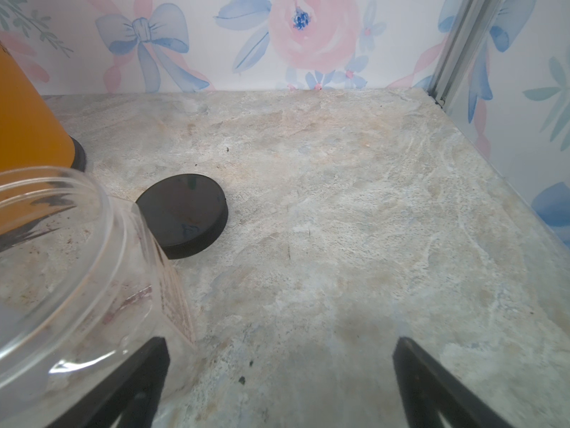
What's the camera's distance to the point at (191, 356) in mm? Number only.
163

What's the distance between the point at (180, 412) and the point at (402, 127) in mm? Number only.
387

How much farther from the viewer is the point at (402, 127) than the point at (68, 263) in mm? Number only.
143

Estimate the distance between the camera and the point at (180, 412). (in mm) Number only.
144

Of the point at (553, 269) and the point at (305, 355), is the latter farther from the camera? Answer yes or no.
No

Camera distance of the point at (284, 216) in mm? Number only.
241

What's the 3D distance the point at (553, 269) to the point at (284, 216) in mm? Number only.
237

